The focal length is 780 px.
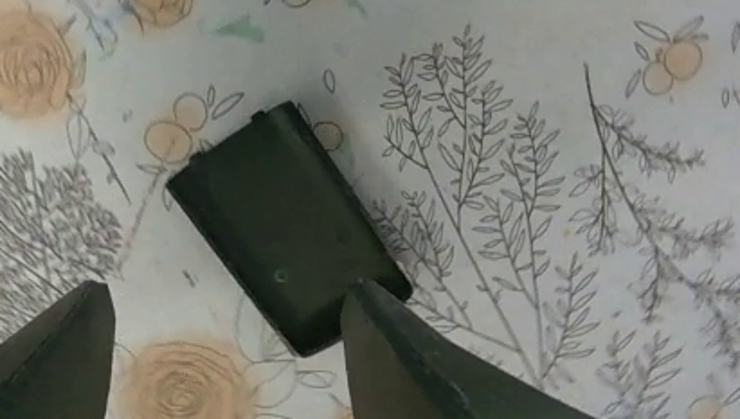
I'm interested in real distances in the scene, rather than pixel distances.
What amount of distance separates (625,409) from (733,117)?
0.291 ft

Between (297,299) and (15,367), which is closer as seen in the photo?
(15,367)

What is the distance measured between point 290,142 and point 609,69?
85mm

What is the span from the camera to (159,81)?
196 mm

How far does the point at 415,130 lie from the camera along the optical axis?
0.212 meters

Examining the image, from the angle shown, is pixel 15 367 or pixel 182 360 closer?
pixel 15 367

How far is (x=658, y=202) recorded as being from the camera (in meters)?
0.229

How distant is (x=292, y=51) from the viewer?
200mm

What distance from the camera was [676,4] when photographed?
214mm

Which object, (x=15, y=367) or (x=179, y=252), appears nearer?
(x=15, y=367)

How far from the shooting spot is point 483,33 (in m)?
0.207

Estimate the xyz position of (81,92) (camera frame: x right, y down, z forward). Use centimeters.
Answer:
(-7.5, -3.1, 19.4)

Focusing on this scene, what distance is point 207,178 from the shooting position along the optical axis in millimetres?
199

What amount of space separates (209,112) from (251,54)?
18 mm

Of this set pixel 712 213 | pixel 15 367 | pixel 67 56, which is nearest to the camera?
pixel 15 367

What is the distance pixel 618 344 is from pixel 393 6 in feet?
0.386

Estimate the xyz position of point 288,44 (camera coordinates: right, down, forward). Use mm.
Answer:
(-21, -43, 200)

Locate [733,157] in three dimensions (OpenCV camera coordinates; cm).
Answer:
(9.6, -1.4, 22.8)

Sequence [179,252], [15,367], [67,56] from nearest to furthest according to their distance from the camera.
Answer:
1. [15,367]
2. [67,56]
3. [179,252]

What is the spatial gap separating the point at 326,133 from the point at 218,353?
70mm

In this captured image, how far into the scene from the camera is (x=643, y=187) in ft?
0.744

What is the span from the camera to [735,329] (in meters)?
0.244

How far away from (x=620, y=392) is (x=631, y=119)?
0.268 ft
